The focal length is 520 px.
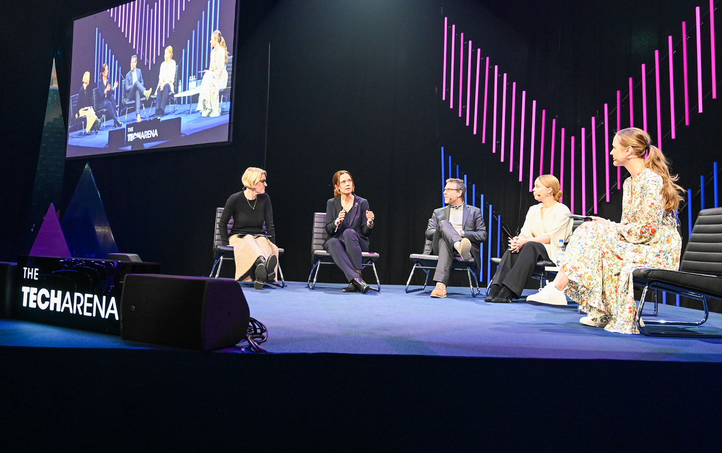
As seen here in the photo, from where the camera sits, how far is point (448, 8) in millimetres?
5962

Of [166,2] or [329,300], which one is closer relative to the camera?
[329,300]

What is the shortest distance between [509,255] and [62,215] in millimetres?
7017

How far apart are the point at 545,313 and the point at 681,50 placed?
2.88 metres

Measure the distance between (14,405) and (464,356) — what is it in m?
1.35

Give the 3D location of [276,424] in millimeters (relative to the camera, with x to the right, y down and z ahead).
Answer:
(-250, 587, 1545)

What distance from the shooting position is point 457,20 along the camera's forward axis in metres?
5.94

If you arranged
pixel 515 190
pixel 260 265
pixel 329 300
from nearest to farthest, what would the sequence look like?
pixel 329 300, pixel 260 265, pixel 515 190

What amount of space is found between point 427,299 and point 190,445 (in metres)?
2.90

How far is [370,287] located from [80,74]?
5647 millimetres

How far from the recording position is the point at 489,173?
5804mm

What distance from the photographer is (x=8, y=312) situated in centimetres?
210

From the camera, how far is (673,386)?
1603 millimetres

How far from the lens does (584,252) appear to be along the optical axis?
2.83 meters

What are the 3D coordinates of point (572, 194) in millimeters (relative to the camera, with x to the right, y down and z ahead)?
(2221, -340, 5408)

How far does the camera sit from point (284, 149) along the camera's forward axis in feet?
20.3

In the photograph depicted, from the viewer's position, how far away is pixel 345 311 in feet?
10.3

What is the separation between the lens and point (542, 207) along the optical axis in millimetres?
4566

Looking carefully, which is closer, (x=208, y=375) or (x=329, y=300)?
(x=208, y=375)

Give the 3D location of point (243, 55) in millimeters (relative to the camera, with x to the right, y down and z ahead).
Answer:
(-1417, -2066, 6325)

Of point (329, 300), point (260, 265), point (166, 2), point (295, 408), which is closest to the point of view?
point (295, 408)

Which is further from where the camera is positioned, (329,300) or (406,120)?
(406,120)

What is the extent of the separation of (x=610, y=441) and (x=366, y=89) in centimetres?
508
